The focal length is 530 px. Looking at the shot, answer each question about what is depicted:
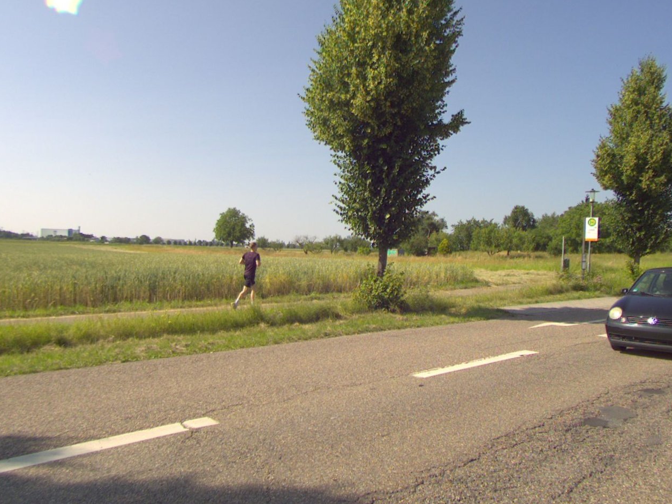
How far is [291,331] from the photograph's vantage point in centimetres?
1095

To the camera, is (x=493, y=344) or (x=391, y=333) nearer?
(x=493, y=344)

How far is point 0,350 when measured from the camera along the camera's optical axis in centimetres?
855

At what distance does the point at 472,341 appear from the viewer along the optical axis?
32.2 feet

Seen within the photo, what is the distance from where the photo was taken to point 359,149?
46.1 ft

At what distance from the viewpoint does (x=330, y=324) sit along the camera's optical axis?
12216mm

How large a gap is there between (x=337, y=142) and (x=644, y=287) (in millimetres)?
7726

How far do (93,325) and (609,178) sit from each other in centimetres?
2552

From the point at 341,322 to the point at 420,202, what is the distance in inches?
179

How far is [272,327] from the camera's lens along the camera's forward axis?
1169 cm

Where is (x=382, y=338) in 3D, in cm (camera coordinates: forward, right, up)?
(1005, 86, -156)

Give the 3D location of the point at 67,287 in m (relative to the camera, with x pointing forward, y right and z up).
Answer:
(14.34, -7.43, -0.96)

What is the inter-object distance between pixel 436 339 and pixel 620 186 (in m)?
22.2

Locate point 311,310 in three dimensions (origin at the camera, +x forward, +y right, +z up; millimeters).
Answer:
(13286, -613, -1425)

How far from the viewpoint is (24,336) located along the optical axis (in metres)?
8.99

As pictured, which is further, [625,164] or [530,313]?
[625,164]

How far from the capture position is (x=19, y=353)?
27.9ft

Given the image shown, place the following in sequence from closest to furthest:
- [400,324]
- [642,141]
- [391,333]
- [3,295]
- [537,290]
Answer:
[391,333] → [400,324] → [3,295] → [537,290] → [642,141]

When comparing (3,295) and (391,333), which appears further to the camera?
(3,295)

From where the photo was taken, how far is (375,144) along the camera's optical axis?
1388 cm

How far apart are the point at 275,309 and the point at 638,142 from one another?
21955 millimetres

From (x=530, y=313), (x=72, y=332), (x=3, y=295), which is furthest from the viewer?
(x=530, y=313)

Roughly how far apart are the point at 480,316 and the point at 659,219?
18255 millimetres
